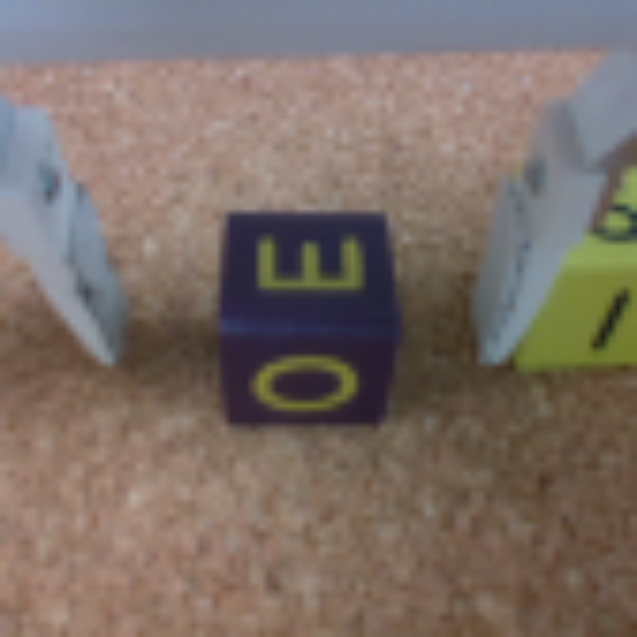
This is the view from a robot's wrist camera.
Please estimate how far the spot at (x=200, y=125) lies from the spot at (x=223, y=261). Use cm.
9.7

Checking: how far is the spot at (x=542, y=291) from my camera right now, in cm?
16.5

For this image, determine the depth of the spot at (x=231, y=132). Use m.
0.243

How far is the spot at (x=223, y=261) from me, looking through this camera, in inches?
6.4

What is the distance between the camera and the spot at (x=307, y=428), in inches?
7.0

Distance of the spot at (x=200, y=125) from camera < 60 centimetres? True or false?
True

